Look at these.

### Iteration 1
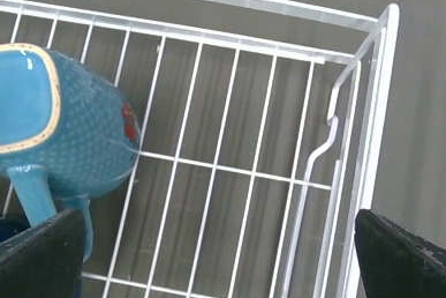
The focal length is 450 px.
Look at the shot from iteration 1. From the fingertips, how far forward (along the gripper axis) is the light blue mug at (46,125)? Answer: about 2.3 inches

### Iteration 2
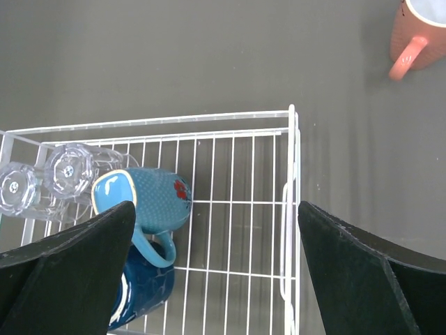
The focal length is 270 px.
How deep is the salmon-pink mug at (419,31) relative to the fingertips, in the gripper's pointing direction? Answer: about 8.0 inches
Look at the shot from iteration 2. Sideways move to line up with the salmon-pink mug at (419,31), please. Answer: 8.0 inches right
